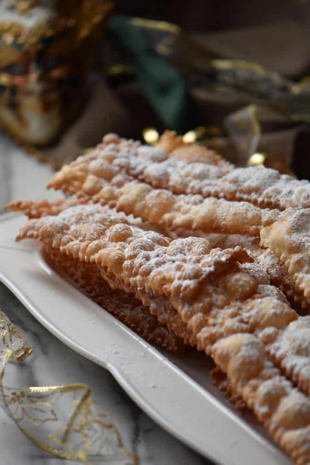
I want to know how far the fried pastry strip located at (171, 273) is from the camera. In millimetres, please.
343

